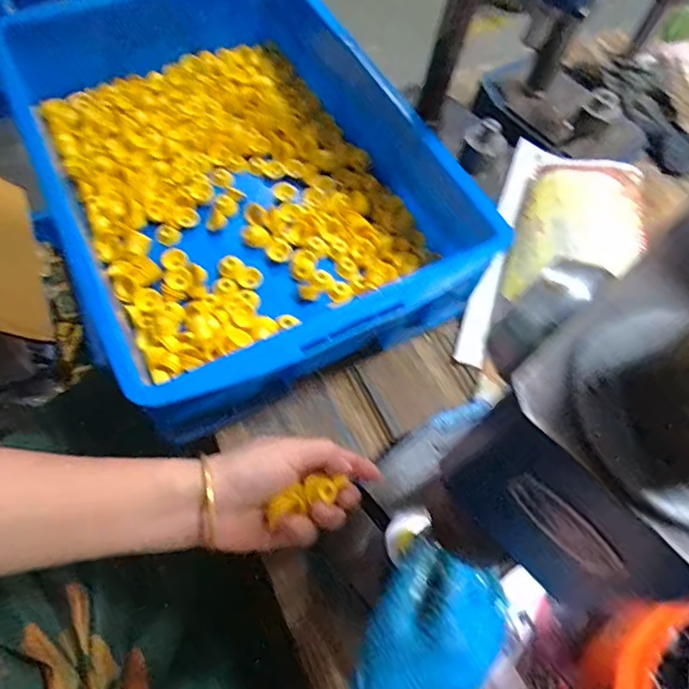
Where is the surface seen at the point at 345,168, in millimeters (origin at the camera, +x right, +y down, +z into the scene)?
(1, -207, 614)

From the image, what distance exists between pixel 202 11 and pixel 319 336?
0.559 meters

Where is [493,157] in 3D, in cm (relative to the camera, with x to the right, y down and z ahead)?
(16.4, -20.6, 58.0)

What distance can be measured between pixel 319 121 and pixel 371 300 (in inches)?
13.14

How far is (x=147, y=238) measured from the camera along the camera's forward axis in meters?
0.547

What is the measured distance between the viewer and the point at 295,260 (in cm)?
55.3

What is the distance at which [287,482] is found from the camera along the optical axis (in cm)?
35.4

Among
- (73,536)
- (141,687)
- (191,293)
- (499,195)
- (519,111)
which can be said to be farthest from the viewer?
(519,111)

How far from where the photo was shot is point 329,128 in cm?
65.9

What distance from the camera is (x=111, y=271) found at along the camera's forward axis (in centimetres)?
50.4

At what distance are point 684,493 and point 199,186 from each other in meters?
0.564

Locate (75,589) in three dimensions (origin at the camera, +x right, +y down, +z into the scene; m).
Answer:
(-0.209, 0.190, 0.407)

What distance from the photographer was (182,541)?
329 millimetres

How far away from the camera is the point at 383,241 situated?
0.572 metres

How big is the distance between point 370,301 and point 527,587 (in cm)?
25.6

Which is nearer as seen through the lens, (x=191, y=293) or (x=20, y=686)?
(x=20, y=686)

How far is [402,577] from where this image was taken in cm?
34.8

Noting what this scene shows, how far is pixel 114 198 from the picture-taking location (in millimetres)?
548

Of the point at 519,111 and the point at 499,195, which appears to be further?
the point at 519,111

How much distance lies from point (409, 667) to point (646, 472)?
25.8 cm

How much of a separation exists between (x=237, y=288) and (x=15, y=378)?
49.1 cm

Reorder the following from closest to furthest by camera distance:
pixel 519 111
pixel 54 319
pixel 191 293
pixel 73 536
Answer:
pixel 73 536
pixel 191 293
pixel 519 111
pixel 54 319

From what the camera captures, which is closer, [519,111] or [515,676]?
[515,676]
